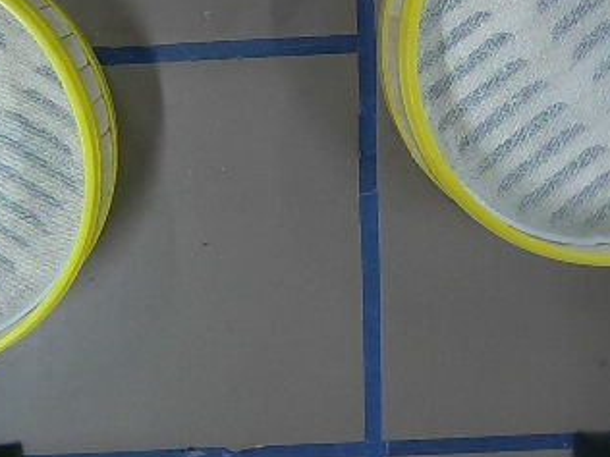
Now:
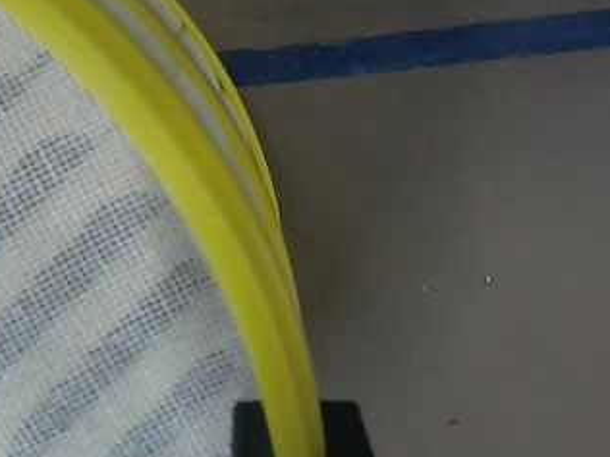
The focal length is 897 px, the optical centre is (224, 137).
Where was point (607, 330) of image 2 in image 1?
[283, 199]
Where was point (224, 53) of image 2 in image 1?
[95, 47]
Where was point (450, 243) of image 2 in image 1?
[204, 149]
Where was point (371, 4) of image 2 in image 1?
[166, 28]
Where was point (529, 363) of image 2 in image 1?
[244, 214]
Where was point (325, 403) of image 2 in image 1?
on the gripper
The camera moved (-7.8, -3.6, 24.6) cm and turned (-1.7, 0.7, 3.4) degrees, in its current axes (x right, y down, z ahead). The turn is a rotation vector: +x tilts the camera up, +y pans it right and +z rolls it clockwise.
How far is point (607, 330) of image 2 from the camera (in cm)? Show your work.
Same point in image 1: (283, 199)
Lens distortion: small
Without the rotation = (283, 199) rotated by (1.7, -0.7, -3.4) degrees = (275, 169)
Shift in x = 275 - 607 = -332 px
Pixels from centre = 275 - 224 = 51 px
Depth = (focal length * move right - pixels from centre * move ahead) / shift = (897 * (-7.8) - 51 * 24.6) / (-332) = (-6996.6 - 1254.6) / (-332) = -8251.2 / (-332) = 24.9 cm
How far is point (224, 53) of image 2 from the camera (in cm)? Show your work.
Same point in image 1: (95, 47)
Lens distortion: small
Without the rotation = (95, 47) rotated by (1.7, -0.7, -3.4) degrees = (77, 28)
Shift in x = 77 - 224 = -147 px
Pixels from centre = 77 - 224 = -147 px
Depth = (focal length * move right - pixels from centre * move ahead) / shift = (897 * (-7.8) - (-147) * 24.6) / (-147) = (-6996.6 - (-3616.2)) / (-147) = -3380.4 / (-147) = 23.0 cm
